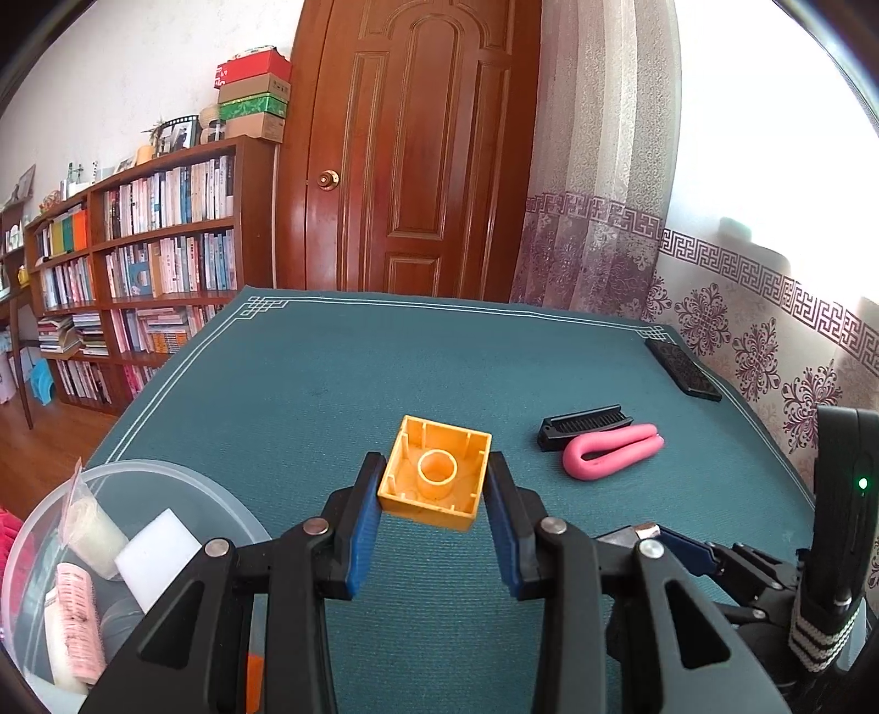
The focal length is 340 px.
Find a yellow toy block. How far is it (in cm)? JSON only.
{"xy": [434, 474], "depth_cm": 11.1}
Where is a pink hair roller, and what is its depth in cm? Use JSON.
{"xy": [627, 445], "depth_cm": 24.8}
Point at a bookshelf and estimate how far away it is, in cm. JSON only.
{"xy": [248, 219], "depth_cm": 83.9}
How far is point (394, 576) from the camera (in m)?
0.16
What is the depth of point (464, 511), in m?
0.10
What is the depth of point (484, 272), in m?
1.13
